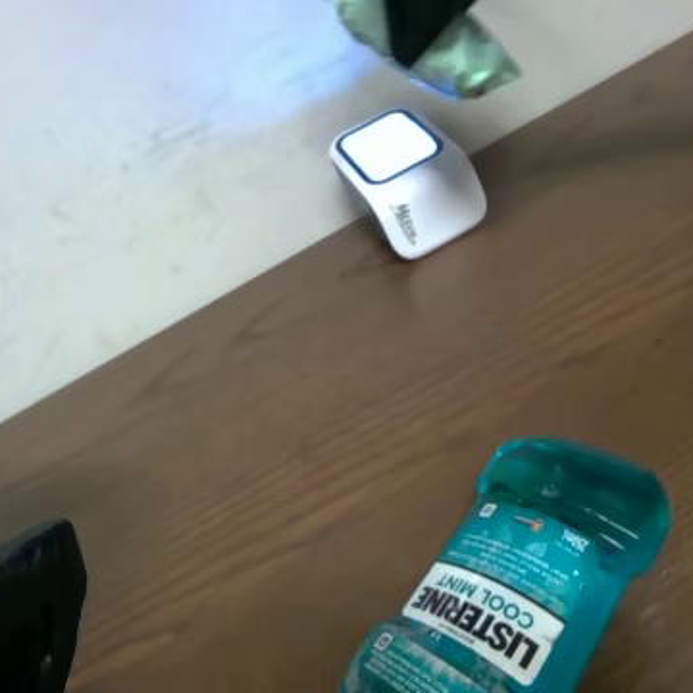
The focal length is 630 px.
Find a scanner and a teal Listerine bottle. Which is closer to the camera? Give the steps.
Scanner: pixel (407, 178), depth ~ 48.9 cm
Teal Listerine bottle: pixel (516, 588), depth ~ 21.8 cm
Comparison: 21.8 < 48.9
Answer: teal Listerine bottle
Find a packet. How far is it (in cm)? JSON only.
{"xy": [449, 49], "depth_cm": 35.5}
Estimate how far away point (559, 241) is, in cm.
45.6
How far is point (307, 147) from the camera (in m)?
0.58
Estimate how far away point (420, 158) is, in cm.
49.8
